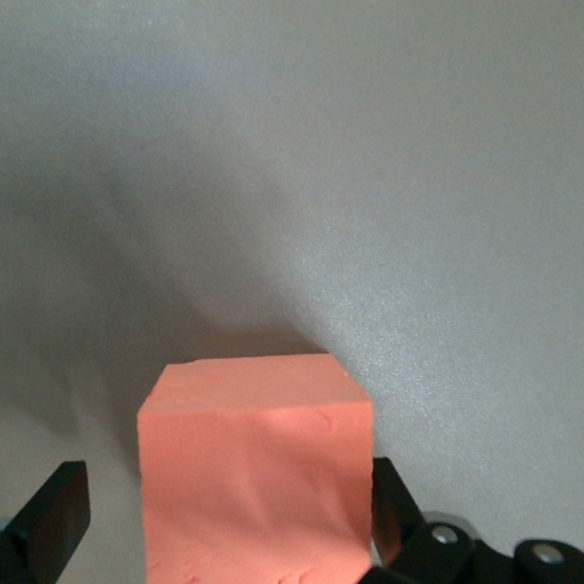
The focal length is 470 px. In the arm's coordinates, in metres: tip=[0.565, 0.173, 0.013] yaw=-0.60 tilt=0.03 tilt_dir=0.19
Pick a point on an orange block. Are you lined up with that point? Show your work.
Orange block: pixel (258, 444)
Going straight down, the gripper lands at: (228, 465)
Error right in the picture: about 0.010 m
Error up in the picture: about 0.026 m
Picture right, in the arm's axes = (cos(yaw), sin(yaw)) = (cos(-0.60), sin(-0.60)) = (0.825, -0.565)
Picture up, in the arm's axes = (-sin(yaw), cos(yaw)) = (0.565, 0.825)
Move = error right * picture right + error up * picture up = 0.010 * (0.825, -0.565) + 0.026 * (0.565, 0.825) = (0.023, 0.016) m
Goal = tip + move = (0.565, 0.173) + (0.023, 0.016) = (0.588, 0.189) m
Length of the move = sqrt(0.023^2 + 0.016^2) = 0.028 m
Lined up (within 0.02 m)? 0.028 >= 0.02, so no
